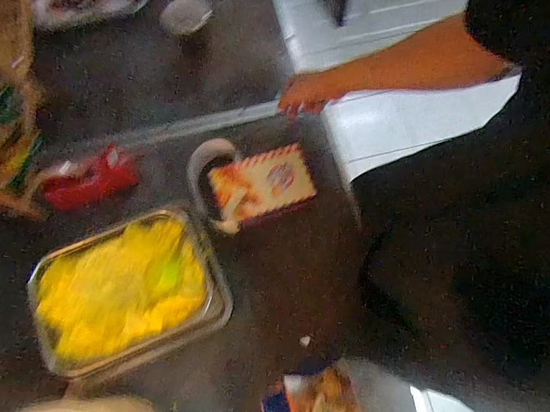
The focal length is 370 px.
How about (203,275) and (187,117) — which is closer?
(203,275)

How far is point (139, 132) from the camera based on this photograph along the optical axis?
79.7 cm

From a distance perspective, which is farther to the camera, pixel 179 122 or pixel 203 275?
pixel 179 122

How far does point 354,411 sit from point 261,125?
566 millimetres

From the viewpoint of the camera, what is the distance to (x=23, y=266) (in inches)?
26.55

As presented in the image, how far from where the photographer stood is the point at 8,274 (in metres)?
0.66

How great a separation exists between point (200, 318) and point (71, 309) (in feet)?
0.72

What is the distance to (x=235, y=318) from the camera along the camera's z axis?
2.210 feet

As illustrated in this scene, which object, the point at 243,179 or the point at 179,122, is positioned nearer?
the point at 243,179

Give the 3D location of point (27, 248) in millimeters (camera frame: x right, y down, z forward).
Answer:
(-453, 77, 678)

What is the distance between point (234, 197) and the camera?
68.7 cm

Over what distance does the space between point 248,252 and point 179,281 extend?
0.446 ft

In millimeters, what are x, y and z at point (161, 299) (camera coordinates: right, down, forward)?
(-198, 164, 647)

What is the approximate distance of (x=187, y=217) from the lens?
0.69 m

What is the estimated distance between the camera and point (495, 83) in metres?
0.45

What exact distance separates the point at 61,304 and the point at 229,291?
0.944 feet

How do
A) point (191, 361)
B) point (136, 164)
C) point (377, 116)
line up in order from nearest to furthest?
1. point (377, 116)
2. point (191, 361)
3. point (136, 164)

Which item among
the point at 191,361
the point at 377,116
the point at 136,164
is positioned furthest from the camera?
the point at 136,164

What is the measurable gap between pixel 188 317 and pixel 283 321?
0.559ft

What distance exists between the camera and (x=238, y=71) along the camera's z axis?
798 mm

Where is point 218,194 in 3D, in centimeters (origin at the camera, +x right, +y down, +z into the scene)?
(-10.4, -2.1, 68.7)

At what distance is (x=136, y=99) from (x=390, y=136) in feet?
1.75

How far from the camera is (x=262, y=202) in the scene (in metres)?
0.69
